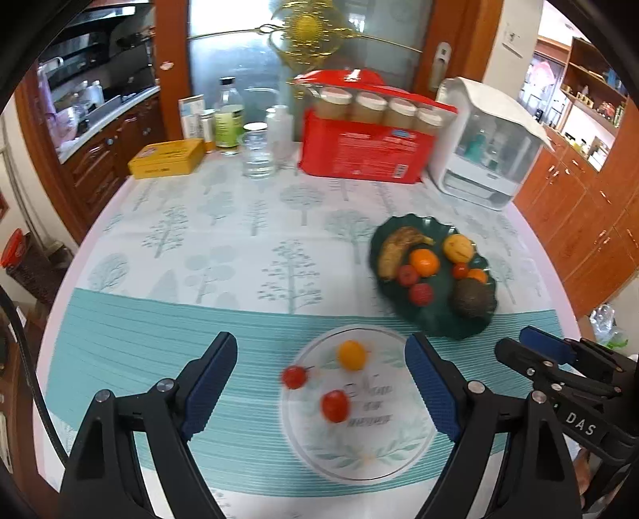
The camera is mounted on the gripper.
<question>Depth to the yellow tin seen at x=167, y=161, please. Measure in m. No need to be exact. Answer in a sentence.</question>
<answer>From the lens, the yellow tin seen at x=167, y=161 is about 0.44 m away.</answer>
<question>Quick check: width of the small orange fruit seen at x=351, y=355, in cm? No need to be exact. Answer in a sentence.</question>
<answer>The small orange fruit seen at x=351, y=355 is roughly 3 cm across.</answer>
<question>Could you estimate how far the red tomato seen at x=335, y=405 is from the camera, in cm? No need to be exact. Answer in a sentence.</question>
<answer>The range from the camera to the red tomato seen at x=335, y=405 is 23 cm.</answer>
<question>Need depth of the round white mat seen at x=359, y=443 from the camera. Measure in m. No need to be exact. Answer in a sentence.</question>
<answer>Seen from the camera, the round white mat seen at x=359, y=443 lies at a depth of 0.22 m.</answer>
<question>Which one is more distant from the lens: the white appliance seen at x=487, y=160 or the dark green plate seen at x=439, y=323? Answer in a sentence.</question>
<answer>Between the white appliance seen at x=487, y=160 and the dark green plate seen at x=439, y=323, the object deeper in the scene is the white appliance.</answer>
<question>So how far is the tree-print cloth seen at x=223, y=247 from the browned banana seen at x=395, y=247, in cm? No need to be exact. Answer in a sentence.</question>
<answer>Measured point to point, the tree-print cloth seen at x=223, y=247 and the browned banana seen at x=395, y=247 are 26 cm apart.</answer>
